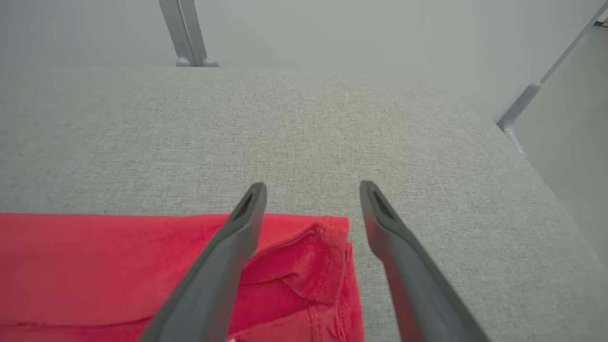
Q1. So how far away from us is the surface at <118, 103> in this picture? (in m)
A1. 0.253

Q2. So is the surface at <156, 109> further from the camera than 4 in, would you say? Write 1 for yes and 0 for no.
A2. 1

